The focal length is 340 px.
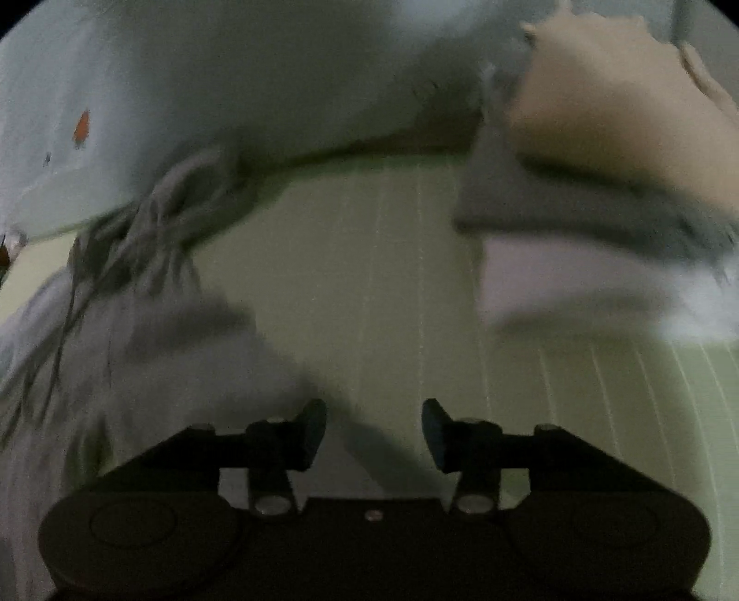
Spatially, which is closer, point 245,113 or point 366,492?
point 366,492

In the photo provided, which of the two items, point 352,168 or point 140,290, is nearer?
point 140,290

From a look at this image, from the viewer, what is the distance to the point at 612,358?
0.188 meters

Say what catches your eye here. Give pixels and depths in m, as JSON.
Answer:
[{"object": "pale bedsheet", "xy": [276, 69], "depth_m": 0.283}]

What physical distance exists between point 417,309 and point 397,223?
0.109m

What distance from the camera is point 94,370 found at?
0.204 meters

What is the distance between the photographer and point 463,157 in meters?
0.398

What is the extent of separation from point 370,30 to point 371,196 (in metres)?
0.185

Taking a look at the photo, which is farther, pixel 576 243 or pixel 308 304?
pixel 308 304

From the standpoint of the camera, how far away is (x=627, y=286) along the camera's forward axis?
0.167 m

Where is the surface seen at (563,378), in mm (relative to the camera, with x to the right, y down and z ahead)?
(112, 34, 185)

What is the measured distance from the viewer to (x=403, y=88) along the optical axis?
0.325 meters

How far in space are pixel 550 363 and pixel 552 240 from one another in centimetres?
7.6

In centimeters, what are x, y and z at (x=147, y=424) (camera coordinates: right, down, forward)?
(-15.3, 6.8, 18.5)

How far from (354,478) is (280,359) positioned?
0.308ft

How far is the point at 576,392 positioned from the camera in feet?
0.585

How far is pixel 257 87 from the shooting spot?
0.297 m

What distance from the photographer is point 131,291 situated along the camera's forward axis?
266mm
